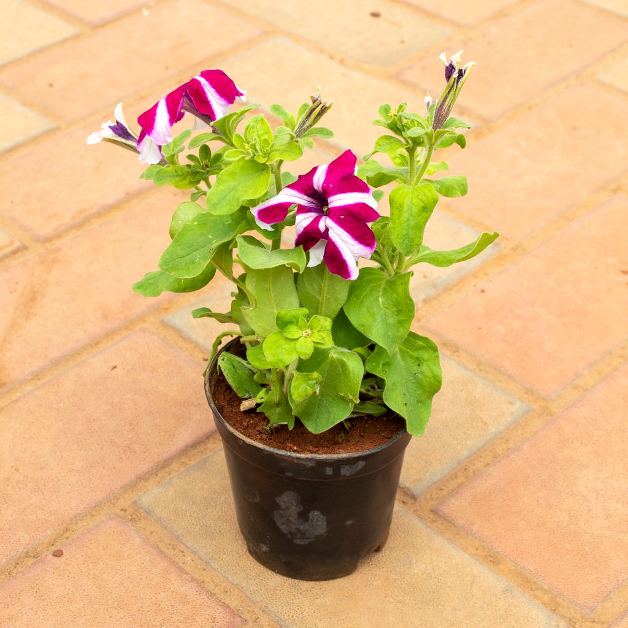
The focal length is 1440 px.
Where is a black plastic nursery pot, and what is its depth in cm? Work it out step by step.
Location: (310, 501)
Edges: (227, 463), (387, 535)
Span in the image = √((387 - 227)² + (535 - 463)²) = 175 px
Physical span ≈ 11.4 cm
Distance = focal length × physical span / span in the image = 1440 × 11.4 / 175 = 93.8 cm
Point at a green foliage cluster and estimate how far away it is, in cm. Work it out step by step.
Location: (296, 302)
Edges: (231, 113), (417, 435)
Span in the image = √((417 - 231)² + (435 - 113)²) = 372 px
Physical span ≈ 22.6 cm
Distance = focal length × physical span / span in the image = 1440 × 22.6 / 372 = 87.5 cm
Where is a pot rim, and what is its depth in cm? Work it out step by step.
Location: (276, 449)
Edges: (206, 390), (375, 452)
Span in the image = √((375 - 206)² + (452 - 390)²) = 180 px
Physical span ≈ 11.2 cm
Distance = focal length × physical span / span in the image = 1440 × 11.2 / 180 = 89.6 cm
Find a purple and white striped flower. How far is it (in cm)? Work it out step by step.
Location: (328, 214)
Edges: (297, 178), (367, 257)
Span in the image = √((367 - 297)² + (257 - 178)²) = 106 px
Physical span ≈ 6.0 cm
Distance = focal length × physical span / span in the image = 1440 × 6.0 / 106 = 81.5 cm
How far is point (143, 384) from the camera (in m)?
1.120
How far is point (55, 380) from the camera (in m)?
1.123
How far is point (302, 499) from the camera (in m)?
0.921
